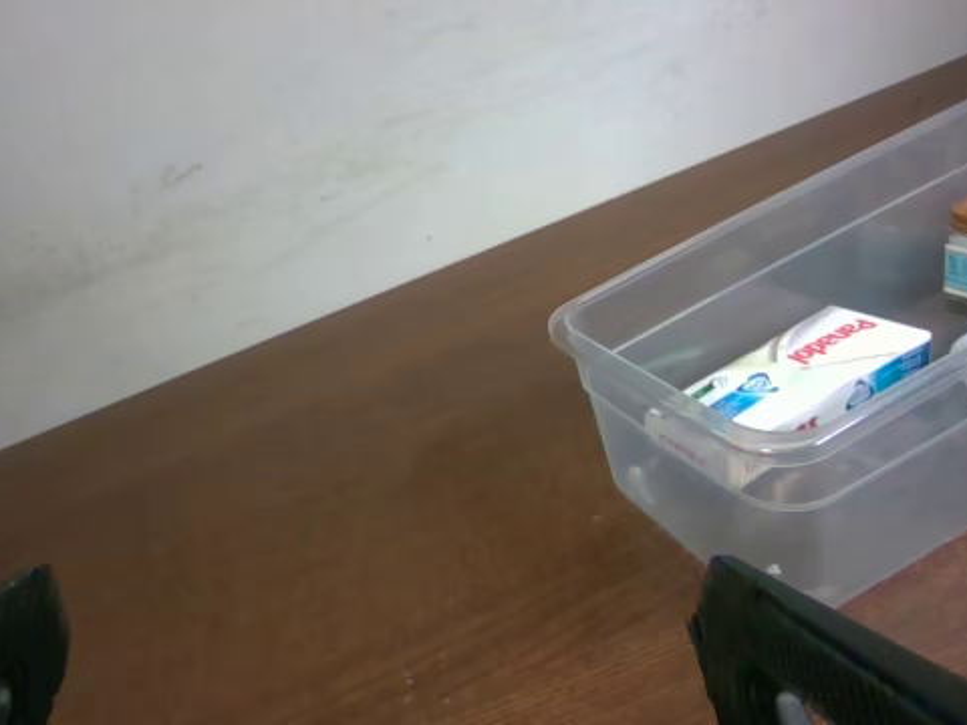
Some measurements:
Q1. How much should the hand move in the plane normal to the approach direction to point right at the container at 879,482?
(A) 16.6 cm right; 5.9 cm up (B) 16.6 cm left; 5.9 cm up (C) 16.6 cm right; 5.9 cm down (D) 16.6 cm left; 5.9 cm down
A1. (C)

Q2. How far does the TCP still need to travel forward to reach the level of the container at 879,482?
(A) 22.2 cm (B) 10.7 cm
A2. (B)

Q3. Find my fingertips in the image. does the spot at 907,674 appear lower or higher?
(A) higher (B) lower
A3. (B)

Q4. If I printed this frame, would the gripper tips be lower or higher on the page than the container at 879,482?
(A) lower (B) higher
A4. (A)

